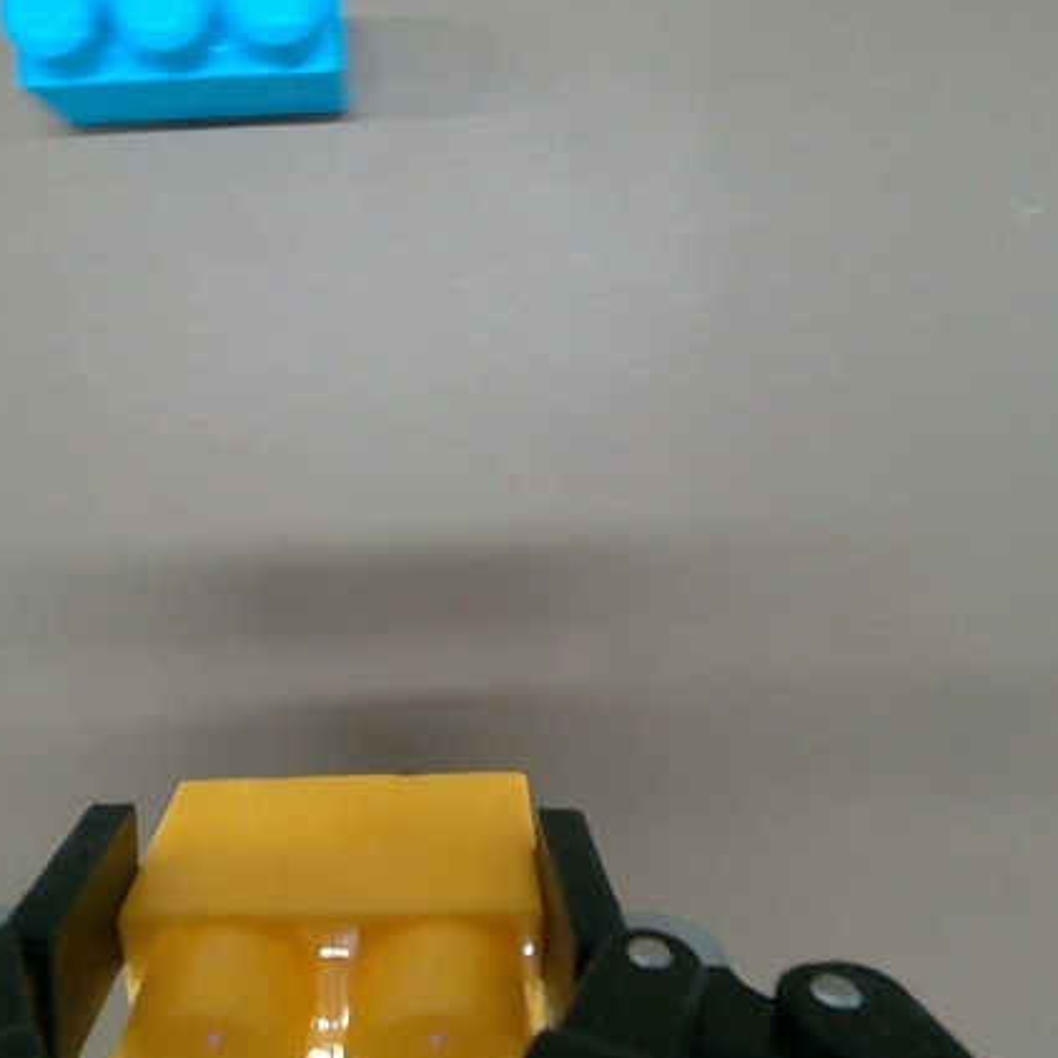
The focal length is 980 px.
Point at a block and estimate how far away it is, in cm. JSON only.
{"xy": [156, 41], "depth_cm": 26.9}
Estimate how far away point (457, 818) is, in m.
0.159
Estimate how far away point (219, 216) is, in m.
0.320
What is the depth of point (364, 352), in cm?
32.3
